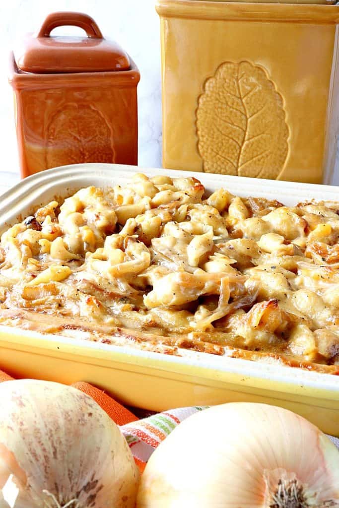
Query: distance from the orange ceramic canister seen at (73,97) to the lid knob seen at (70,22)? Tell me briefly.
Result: I'd say 3.0 inches.
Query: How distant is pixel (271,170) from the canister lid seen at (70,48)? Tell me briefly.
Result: I get 8.4 inches.
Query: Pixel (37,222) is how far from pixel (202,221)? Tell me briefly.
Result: Looks like 5.5 inches.
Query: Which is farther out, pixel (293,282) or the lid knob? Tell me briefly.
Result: The lid knob is deeper.
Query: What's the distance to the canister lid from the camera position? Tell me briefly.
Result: I'd estimate 32.0 inches.
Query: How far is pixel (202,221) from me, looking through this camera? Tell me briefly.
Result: Pixel (202,221) sits about 29.5 inches away.
